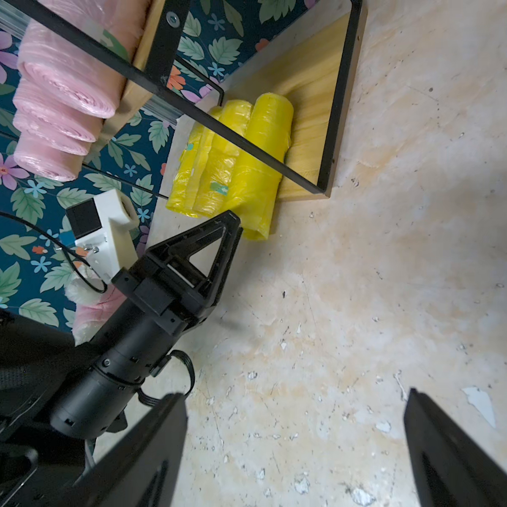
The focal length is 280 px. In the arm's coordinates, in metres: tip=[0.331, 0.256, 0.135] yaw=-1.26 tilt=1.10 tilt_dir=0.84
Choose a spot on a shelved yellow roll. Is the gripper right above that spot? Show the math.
Shelved yellow roll: at (255, 180)
Going straight down, the gripper lands at: (431, 396)
Offset right in the picture ≈ -0.120 m
Offset up in the picture ≈ 0.185 m
Picture right, in the arm's axes = (cos(yaw), sin(yaw)) = (cos(-1.26), sin(-1.26)) = (0.306, -0.952)
Picture up, in the arm's axes = (-sin(yaw), cos(yaw)) = (0.952, 0.306)
Move = offset right · picture right + offset up · picture up = -0.120 · (0.306, -0.952) + 0.185 · (0.952, 0.306) = (0.139, 0.171) m
Goal = tip + move = (0.331, 0.256) + (0.139, 0.171) = (0.470, 0.427) m
Distance to move = √(0.139² + 0.171²) = 0.220 m
Lined up (within 0.02 m)? 0.220 ≥ 0.02, so no
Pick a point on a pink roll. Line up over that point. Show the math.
Pink roll: at (44, 161)
Going straight down, the gripper lands at: (431, 396)
Offset right in the picture ≈ -0.240 m
Offset up in the picture ≈ 0.184 m
Picture right, in the arm's axes = (cos(yaw), sin(yaw)) = (cos(-1.26), sin(-1.26)) = (0.306, -0.952)
Picture up, in the arm's axes = (-sin(yaw), cos(yaw)) = (0.952, 0.306)
Move = offset right · picture right + offset up · picture up = -0.240 · (0.306, -0.952) + 0.184 · (0.952, 0.306) = (0.102, 0.285) m
Goal = tip + move = (0.331, 0.256) + (0.102, 0.285) = (0.433, 0.541) m
Distance to move = √(0.102² + 0.285²) = 0.303 m
Lined up before moving (within 0.02 m)? 0.303 ≥ 0.02, so no
